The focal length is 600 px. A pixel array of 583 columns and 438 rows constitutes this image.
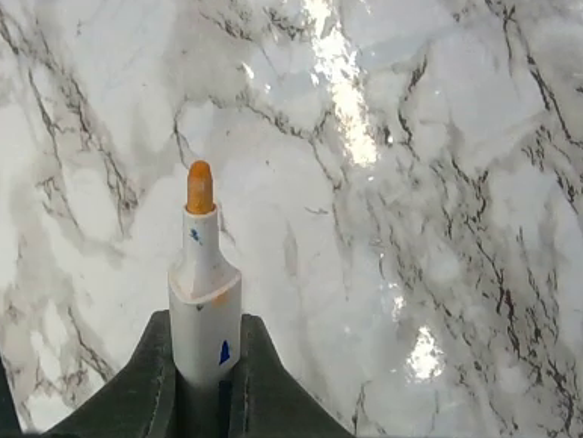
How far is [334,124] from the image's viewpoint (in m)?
0.208

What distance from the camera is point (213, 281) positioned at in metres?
0.100

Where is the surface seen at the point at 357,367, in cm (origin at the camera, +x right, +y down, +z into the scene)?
(2.3, 5.4, 21.4)

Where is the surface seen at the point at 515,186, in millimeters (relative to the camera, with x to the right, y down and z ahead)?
(67, -10, 186)

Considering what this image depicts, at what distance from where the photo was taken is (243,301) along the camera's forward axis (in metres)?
0.231

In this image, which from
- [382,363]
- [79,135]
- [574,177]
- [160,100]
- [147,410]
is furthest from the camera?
[79,135]

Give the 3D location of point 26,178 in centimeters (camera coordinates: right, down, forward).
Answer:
(-12.7, -1.9, 27.6)

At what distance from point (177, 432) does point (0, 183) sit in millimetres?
227

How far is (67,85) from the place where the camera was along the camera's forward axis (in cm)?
25.8

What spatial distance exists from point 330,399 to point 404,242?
0.216 ft

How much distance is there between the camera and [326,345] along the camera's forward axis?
8.57 inches

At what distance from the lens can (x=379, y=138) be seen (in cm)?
20.2

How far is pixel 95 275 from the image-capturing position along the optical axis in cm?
26.3

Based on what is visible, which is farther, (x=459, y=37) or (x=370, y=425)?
(x=370, y=425)

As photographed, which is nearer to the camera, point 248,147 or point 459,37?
point 459,37

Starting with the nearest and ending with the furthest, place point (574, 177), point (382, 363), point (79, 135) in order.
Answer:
point (574, 177), point (382, 363), point (79, 135)

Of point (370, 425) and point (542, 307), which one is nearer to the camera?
point (542, 307)

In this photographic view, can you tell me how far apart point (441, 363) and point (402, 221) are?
4.9 centimetres

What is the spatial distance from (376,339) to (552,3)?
116mm

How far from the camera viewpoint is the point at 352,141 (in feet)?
0.675

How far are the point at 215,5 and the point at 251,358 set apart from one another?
6.14 inches

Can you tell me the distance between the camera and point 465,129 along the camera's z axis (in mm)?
190

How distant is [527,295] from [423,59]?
0.080 meters
